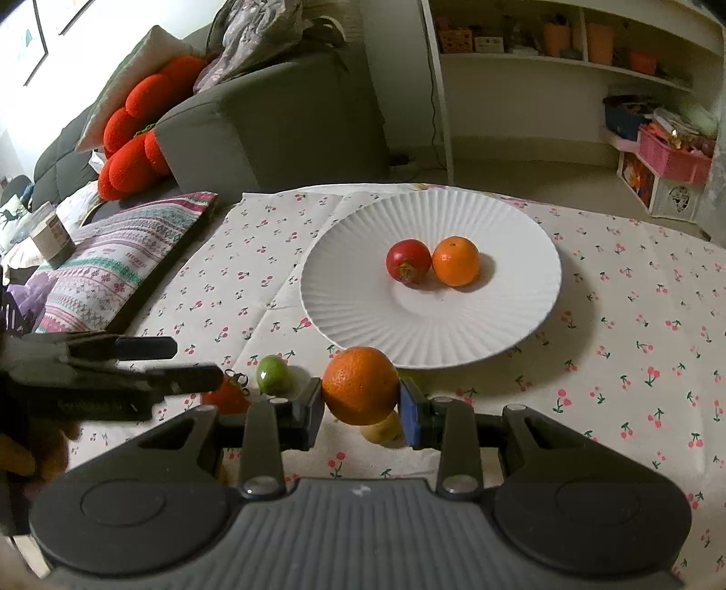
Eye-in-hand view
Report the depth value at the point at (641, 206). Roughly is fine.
81 centimetres

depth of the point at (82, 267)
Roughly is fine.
39 centimetres

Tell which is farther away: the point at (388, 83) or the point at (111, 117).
the point at (388, 83)

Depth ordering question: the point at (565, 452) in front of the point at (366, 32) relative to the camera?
yes

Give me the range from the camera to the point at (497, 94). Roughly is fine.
97 centimetres

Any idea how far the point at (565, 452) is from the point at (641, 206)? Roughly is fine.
124 centimetres

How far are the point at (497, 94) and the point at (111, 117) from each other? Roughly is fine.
122 centimetres

